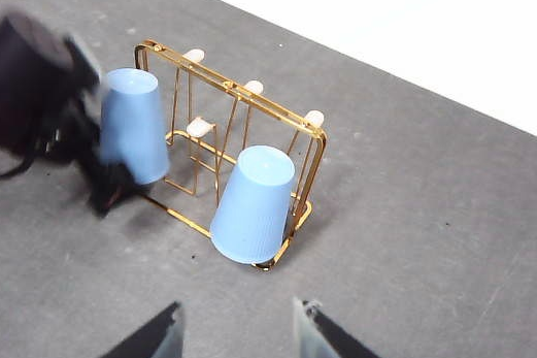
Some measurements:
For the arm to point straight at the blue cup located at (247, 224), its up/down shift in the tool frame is 95 millimeters down.
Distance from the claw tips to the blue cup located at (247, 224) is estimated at 326 millimeters.
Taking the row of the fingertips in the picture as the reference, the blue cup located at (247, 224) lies above it.
